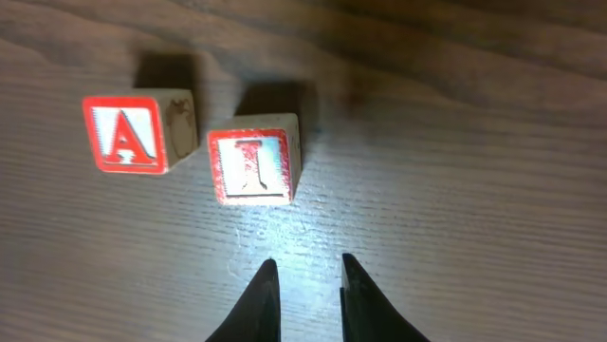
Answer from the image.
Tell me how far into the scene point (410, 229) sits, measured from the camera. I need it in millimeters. 147 mm
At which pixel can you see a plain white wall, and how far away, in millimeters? No plain white wall in view, so I can't say.
